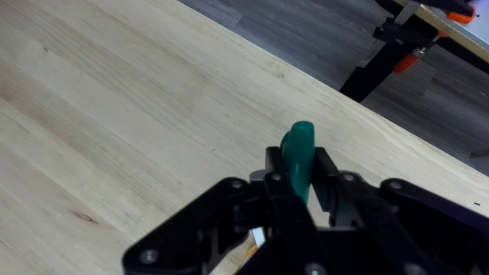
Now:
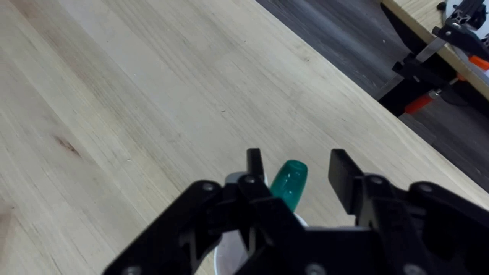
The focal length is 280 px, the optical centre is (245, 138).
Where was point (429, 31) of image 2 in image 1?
out of view
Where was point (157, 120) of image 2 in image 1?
[156, 173]
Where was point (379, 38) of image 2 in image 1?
out of view
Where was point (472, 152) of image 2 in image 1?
[475, 75]
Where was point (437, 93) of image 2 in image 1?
[422, 51]
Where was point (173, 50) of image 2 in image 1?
[152, 99]
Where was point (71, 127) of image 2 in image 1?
[82, 199]
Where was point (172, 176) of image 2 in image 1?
hidden
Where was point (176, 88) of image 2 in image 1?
[165, 137]
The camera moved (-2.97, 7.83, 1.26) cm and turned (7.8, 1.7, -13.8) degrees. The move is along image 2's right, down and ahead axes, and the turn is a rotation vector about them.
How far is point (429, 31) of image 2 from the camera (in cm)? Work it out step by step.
Same point in image 1: out of view, so can't triangulate
Depth by eye ≈ 48.6 cm
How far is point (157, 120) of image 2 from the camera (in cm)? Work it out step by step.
Same point in image 1: (156, 173)
Lens distortion: small
Without the rotation = (156, 173) rotated by (-7.8, -1.7, 13.8) degrees = (134, 189)
Shift in y = 189 - 120 = 69 px
Pixels from centre = 189 - 138 = 51 px
Depth = (focal length · move down - pixels from centre · move ahead) / shift = (280 · 7.83 - 51 · 1.26) / 69 = (2192.4 - 64.26) / 69 = 2128.14 / 69 = 30.8 cm
